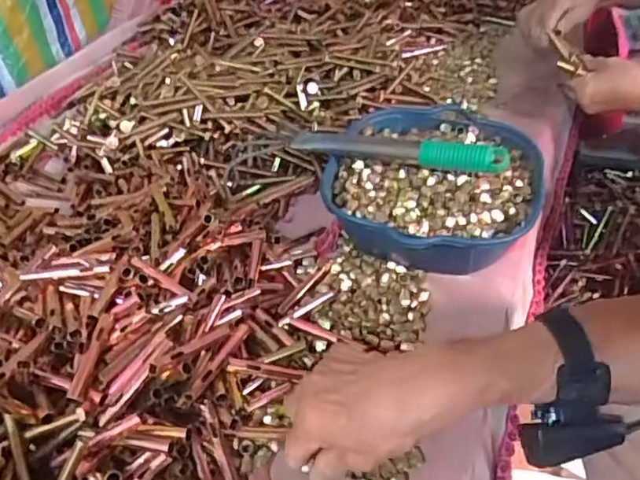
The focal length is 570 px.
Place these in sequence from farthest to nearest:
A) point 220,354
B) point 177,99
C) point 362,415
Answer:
point 177,99
point 220,354
point 362,415

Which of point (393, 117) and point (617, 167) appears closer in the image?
point (393, 117)

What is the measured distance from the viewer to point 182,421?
0.483 m

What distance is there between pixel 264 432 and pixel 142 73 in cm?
65.5

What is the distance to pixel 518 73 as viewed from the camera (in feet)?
3.104

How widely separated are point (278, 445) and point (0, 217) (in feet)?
1.686

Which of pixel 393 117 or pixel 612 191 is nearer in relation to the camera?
pixel 393 117

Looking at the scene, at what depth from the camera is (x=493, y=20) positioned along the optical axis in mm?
1075

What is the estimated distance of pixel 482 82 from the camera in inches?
36.45

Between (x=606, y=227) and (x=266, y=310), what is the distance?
766mm

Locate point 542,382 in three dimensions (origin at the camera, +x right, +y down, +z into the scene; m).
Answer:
(0.152, 0.098, 0.393)

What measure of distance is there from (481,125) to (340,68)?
31.4 centimetres

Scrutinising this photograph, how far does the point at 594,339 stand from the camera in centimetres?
40.6

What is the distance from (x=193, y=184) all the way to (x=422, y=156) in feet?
0.878

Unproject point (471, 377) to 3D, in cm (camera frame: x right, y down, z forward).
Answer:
(10.4, 9.5, 39.5)

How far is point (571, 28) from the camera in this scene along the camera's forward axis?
0.913 m

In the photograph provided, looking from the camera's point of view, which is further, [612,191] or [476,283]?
[612,191]

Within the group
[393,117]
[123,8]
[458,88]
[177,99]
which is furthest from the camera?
[123,8]

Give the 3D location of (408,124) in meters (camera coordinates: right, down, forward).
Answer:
(0.109, -0.142, 0.707)

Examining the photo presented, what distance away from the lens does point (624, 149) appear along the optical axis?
3.742 feet

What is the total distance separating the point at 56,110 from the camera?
1006 mm

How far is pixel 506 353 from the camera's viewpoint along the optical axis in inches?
15.83

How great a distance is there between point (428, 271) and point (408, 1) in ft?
2.146
